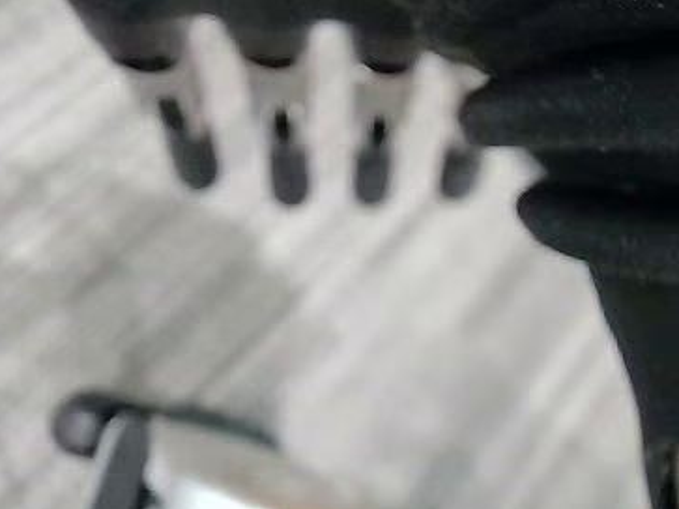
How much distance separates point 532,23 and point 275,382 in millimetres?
483

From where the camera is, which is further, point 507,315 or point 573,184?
point 507,315

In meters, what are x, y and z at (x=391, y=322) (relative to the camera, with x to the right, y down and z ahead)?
(0.053, 0.070, 0.571)

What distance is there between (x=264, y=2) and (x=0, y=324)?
46.0 cm

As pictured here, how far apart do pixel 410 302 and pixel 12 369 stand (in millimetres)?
373

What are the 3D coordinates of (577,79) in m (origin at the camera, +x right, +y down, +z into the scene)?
(0.025, -0.018, 0.065)

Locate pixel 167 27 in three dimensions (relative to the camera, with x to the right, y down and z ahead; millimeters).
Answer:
(-31, -40, 105)

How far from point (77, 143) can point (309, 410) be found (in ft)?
1.049

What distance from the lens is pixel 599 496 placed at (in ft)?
2.052

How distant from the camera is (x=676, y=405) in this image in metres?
0.087

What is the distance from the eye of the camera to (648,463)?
3.92 inches

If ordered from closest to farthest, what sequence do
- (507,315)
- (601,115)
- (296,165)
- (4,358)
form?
(601,115)
(296,165)
(4,358)
(507,315)

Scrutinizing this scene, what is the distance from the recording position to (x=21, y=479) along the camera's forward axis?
1.445 ft

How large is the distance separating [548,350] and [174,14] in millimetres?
613

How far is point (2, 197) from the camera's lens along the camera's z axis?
0.473m

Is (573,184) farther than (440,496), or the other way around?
(440,496)

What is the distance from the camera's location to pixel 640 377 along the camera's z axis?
0.297ft

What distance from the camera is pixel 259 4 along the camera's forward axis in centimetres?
9.9

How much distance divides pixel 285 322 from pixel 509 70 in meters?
0.473

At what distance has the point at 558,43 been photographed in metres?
0.067

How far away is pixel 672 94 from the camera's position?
0.193 ft

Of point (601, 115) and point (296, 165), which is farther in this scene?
point (296, 165)

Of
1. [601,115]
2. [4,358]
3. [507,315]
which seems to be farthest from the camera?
[507,315]
